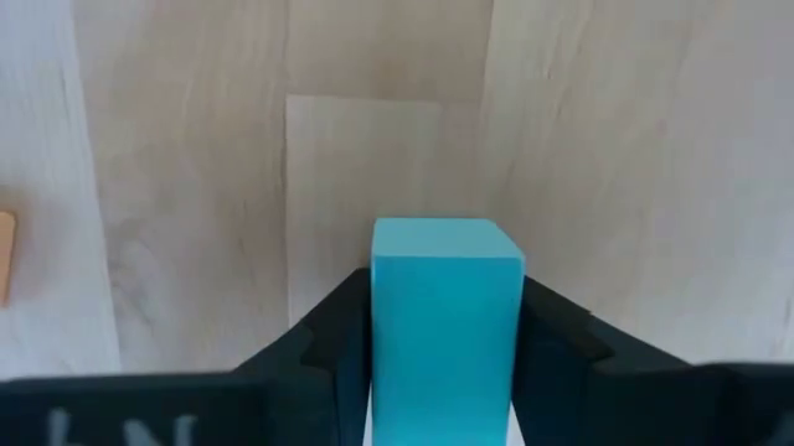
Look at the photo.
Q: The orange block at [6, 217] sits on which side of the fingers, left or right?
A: left
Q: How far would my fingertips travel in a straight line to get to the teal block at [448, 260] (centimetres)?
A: about 3.4 cm
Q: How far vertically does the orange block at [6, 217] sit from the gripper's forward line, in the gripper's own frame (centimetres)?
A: up 2.2 cm
